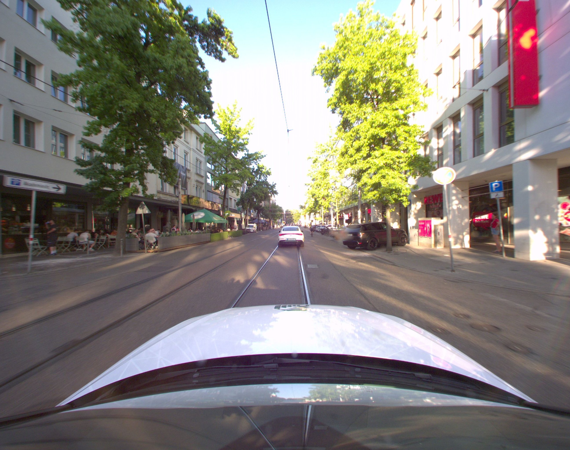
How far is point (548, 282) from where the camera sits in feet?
18.3

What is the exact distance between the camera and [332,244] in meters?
17.8

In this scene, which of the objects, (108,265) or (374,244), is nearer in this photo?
(108,265)

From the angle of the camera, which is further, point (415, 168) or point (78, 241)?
point (78, 241)

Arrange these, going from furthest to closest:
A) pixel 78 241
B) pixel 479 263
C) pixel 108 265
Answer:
pixel 78 241 → pixel 108 265 → pixel 479 263

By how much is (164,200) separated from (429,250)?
24009 mm

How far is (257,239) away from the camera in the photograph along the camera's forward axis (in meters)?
23.5

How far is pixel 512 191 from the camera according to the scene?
8576 millimetres

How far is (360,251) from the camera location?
517 inches

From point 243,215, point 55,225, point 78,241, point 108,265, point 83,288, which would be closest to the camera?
point 83,288

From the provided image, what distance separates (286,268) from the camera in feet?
24.6

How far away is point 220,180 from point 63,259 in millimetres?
16808

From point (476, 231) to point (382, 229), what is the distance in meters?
7.03

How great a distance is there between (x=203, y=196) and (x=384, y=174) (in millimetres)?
27357

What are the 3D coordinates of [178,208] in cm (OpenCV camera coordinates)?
(-1236, -167, 2389)

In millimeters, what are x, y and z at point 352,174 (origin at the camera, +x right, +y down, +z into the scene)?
(3846, -2961, 12915)

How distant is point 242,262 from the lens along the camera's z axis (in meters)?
8.94

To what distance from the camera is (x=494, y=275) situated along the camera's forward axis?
634 cm

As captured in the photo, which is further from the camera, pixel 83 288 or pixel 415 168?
pixel 415 168

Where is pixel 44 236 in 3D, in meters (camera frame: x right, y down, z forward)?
(-13.85, 0.73, 12.08)

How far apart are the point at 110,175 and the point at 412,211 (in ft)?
63.2

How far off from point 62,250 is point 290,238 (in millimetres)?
13660

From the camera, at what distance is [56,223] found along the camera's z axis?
11.2 m
